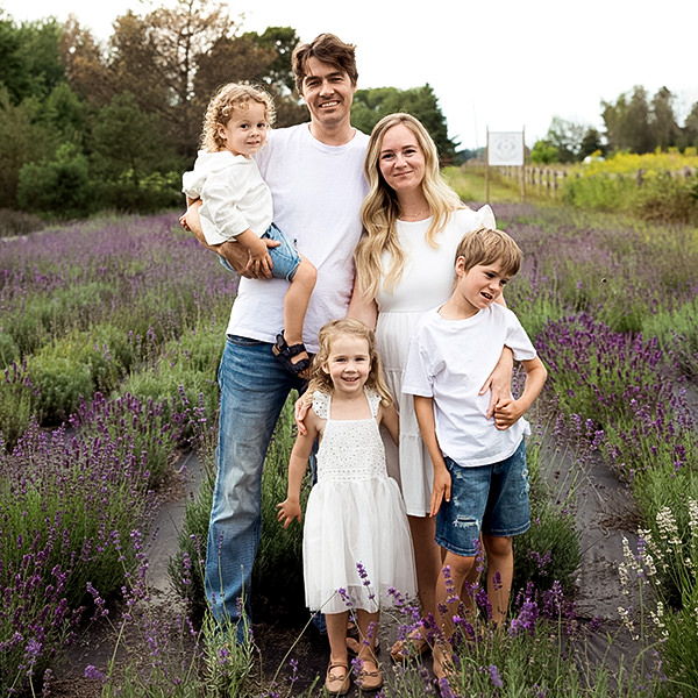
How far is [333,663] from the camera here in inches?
108

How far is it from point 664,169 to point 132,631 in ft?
74.9

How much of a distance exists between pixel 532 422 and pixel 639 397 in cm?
68

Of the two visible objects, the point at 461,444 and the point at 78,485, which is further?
the point at 78,485

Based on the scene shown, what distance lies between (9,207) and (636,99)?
147ft

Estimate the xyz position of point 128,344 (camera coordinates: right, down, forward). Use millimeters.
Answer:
(-1960, -36, 7047)

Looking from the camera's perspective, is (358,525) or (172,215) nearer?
(358,525)

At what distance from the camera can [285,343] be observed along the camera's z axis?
273cm

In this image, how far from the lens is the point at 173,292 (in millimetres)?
8609

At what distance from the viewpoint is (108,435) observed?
4.33 meters

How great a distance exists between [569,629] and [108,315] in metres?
6.22

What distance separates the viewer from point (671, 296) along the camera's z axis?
25.3 feet

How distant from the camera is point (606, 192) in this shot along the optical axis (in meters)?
23.8

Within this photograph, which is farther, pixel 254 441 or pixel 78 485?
pixel 78 485

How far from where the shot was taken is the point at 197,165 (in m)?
3.02

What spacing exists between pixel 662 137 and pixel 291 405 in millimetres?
53821

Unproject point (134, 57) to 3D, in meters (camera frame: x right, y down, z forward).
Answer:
(-9.06, -12.29, 33.44)

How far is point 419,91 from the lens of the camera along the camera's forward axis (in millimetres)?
26312

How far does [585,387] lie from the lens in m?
5.04

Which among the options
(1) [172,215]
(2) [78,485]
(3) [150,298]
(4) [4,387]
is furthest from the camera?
(1) [172,215]

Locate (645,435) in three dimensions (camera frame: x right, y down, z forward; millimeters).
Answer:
(1572, 460, 4207)

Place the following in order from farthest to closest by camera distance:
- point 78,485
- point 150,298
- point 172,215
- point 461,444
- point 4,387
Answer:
1. point 172,215
2. point 150,298
3. point 4,387
4. point 78,485
5. point 461,444

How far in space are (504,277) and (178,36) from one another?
34.7 meters
